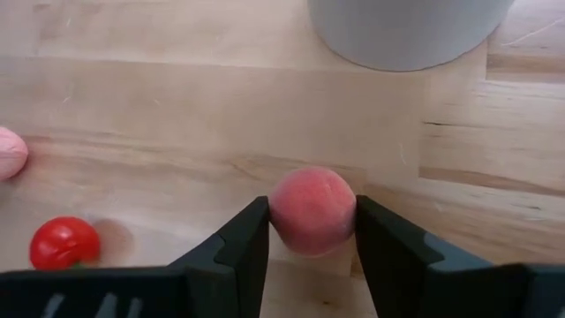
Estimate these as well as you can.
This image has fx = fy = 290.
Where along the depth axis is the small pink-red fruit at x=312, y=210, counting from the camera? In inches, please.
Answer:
3.7 inches
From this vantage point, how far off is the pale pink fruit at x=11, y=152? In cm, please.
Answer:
15.7 centimetres
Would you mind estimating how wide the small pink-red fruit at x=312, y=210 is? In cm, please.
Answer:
3.0 centimetres
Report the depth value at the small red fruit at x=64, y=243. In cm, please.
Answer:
12.7 centimetres
